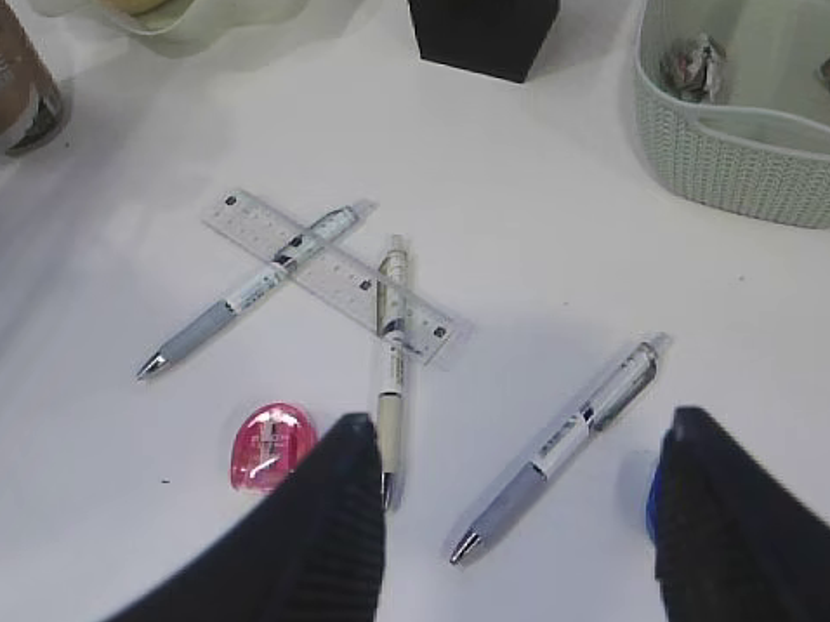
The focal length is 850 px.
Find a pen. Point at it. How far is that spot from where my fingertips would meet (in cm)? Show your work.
Where the fingertips would meet: at (513, 434), depth ~ 12.1 cm
Pen: at (617, 391), depth ~ 41.2 cm
Forward = object depth - fingertip depth = 41.2 - 12.1 = 29.1 cm
Right of the fingertips ~ 4.7 cm
Down from the fingertips ~ 4.1 cm
Straight-line distance = sqrt(forward**2 + right**2 + down**2) = sqrt(29.1**2 + 4.7**2 + 4.1**2) = 29.8 cm
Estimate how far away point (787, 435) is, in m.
0.404
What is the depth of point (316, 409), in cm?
42.6
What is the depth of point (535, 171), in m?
0.495
